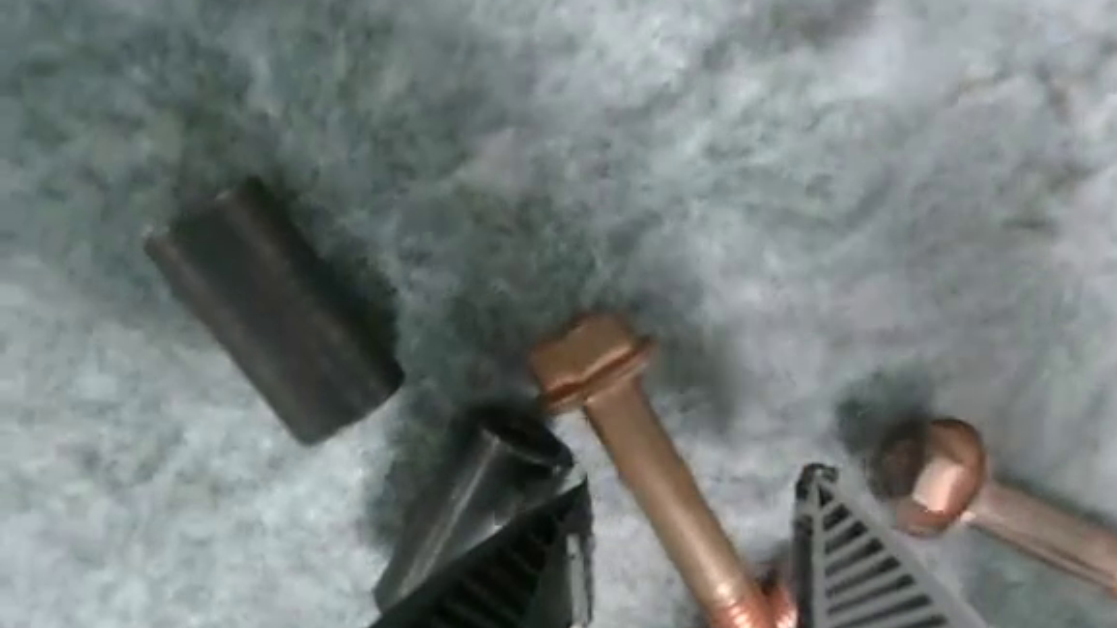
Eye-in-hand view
Taking the copper hex-head bolt near <930, 464> as the fixed target, in which direction, right or left, must the dark cylinder near <234, 259> travel within the frame?
=> Right.
Is the gripper opening of 1.4 inches too narrow to fit around the dark cylinder near <234, 259>?
=> No.
Image question: is the dark cylinder near <234, 259> up or down from the copper hex-head bolt near <930, 464>?
=> Up.
